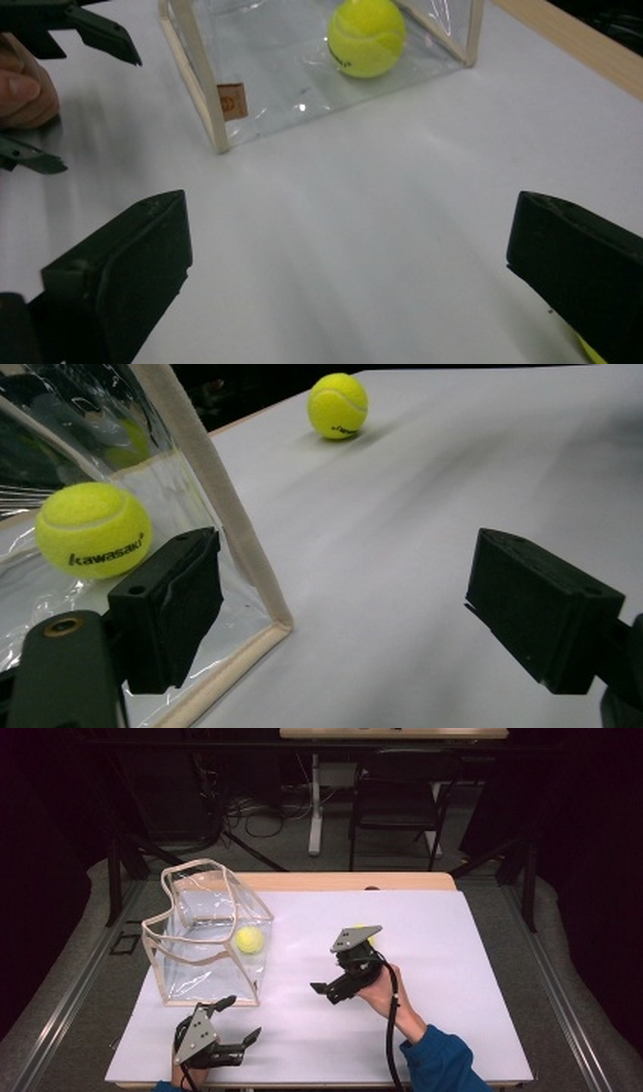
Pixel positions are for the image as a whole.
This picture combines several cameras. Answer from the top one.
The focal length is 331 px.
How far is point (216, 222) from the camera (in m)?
0.22
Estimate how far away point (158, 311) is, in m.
0.07
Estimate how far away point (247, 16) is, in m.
0.36
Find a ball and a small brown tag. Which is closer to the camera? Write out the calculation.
Ball: at (367, 37), depth ≈ 25.4 cm
Small brown tag: at (231, 102), depth ≈ 22.7 cm
Depths: 22.7 < 25.4
Closer: small brown tag
